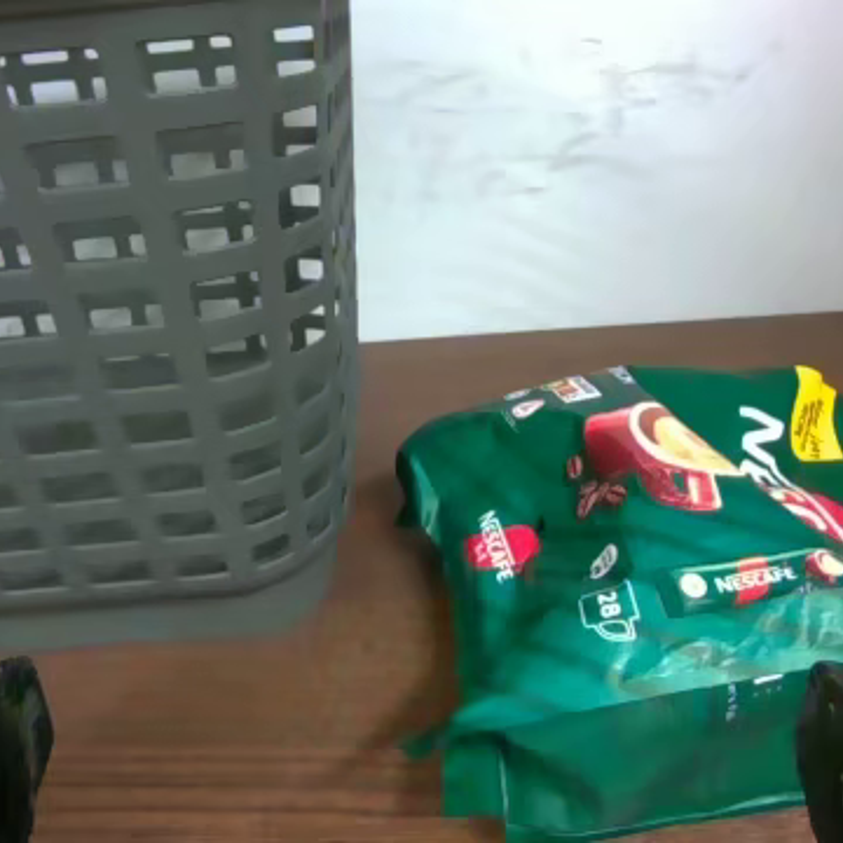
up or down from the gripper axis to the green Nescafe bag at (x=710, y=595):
down
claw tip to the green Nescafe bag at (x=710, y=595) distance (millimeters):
160
